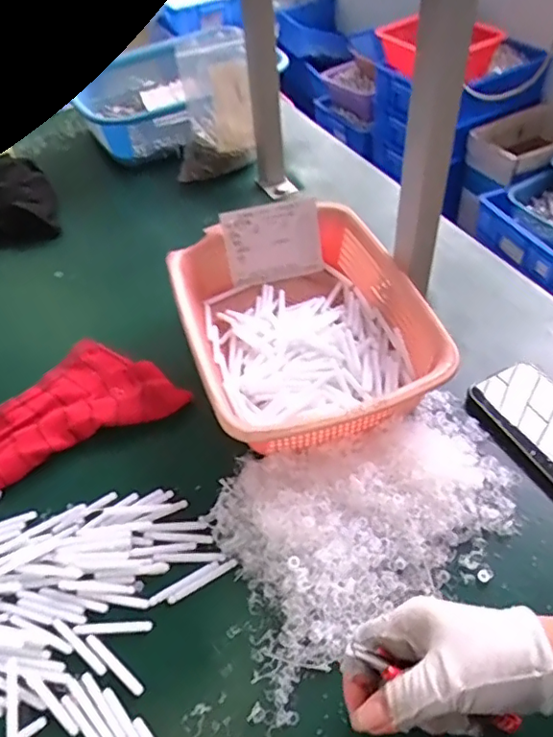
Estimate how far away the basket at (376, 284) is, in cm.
57.0
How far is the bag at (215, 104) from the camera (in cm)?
79.4
